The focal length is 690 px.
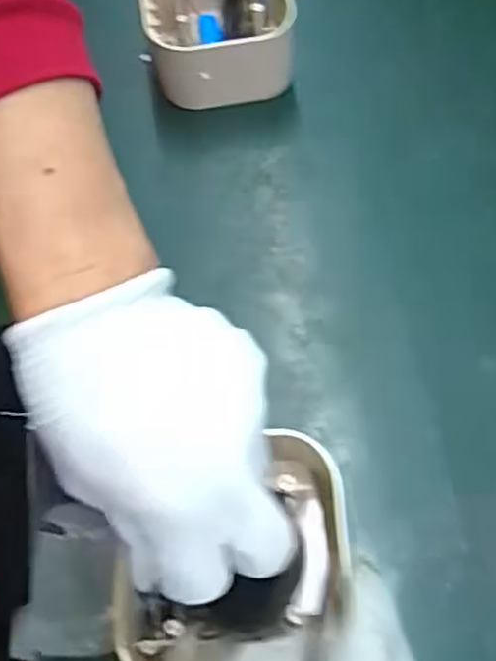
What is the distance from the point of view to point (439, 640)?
0.33 meters

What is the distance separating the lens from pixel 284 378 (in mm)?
364

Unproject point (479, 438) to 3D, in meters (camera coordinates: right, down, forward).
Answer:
(0.115, 0.050, 0.351)

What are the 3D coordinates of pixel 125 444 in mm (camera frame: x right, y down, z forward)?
(-38, 34, 236)

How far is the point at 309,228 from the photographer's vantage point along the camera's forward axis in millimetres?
394

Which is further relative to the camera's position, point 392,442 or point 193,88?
point 193,88

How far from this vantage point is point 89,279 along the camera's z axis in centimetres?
24.8

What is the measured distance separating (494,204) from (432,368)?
106 millimetres

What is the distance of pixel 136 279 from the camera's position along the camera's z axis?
0.837 ft

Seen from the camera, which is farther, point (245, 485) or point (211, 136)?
point (211, 136)

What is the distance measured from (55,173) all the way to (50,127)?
0.70 inches

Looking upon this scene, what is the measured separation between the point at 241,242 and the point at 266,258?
0.058 feet

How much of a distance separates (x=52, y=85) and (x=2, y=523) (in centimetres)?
37.7

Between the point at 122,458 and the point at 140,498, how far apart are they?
1.4 cm

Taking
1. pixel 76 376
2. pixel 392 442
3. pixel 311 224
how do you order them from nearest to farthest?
pixel 76 376, pixel 392 442, pixel 311 224

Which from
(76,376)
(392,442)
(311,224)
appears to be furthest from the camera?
(311,224)

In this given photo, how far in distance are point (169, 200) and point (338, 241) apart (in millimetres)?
103

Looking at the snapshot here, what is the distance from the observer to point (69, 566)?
0.872 ft

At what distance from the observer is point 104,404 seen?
0.785 feet

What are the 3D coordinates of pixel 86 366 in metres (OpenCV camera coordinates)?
(-0.053, 0.010, 0.241)

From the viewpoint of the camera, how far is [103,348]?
0.797 ft

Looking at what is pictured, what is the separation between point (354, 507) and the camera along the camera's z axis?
0.35m
